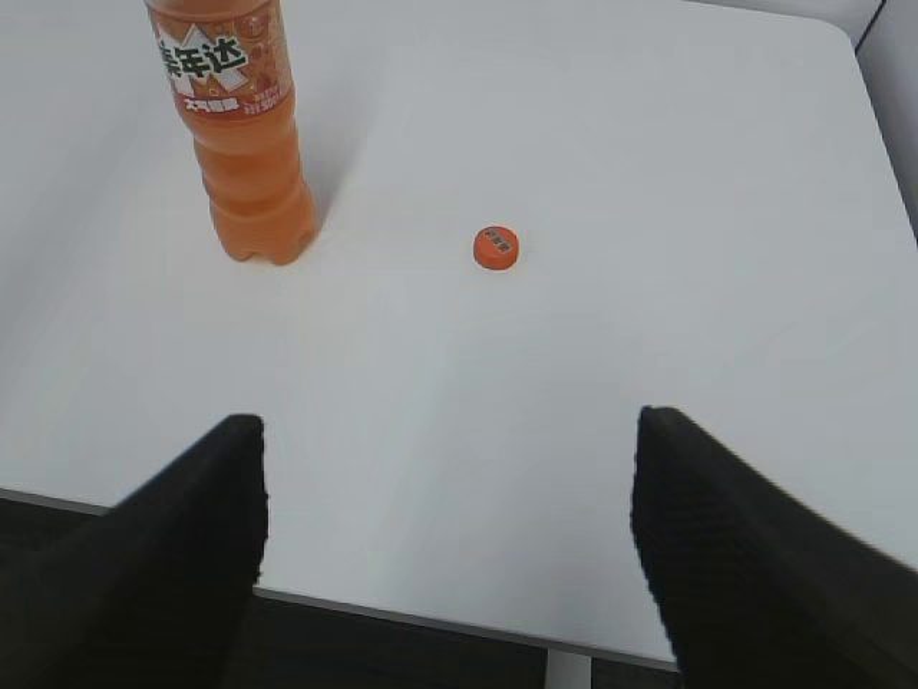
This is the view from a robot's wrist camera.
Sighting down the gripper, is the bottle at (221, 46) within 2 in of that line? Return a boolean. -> False
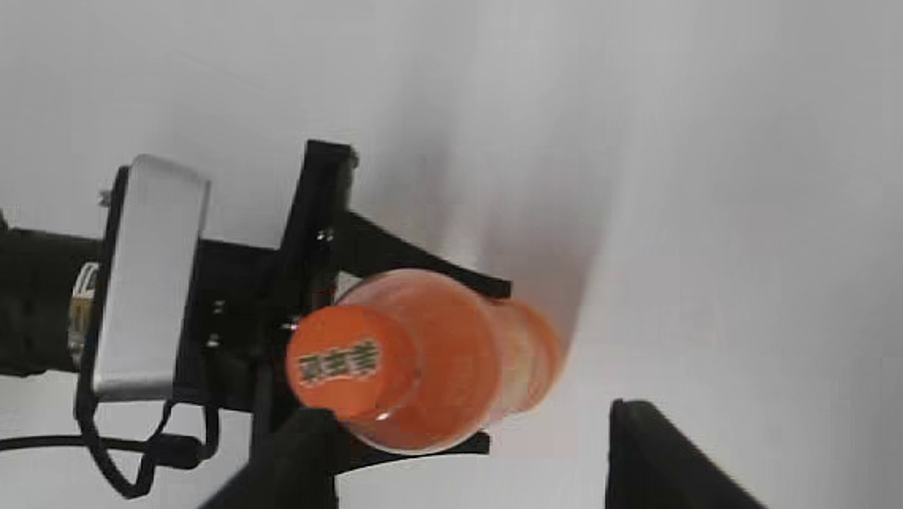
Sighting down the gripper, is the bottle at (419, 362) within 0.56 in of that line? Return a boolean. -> False
